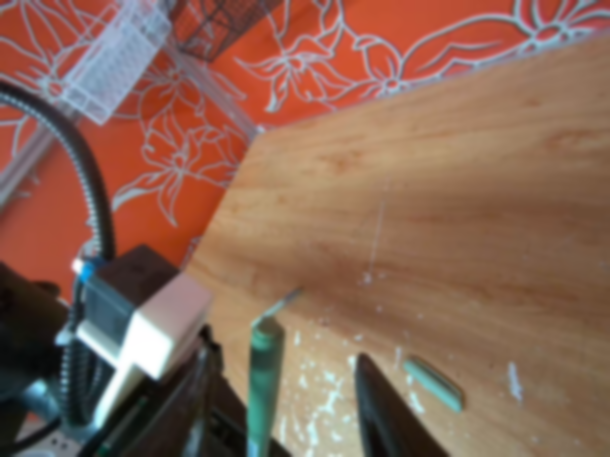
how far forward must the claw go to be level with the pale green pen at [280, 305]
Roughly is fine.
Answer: Estimated 0.27 m.
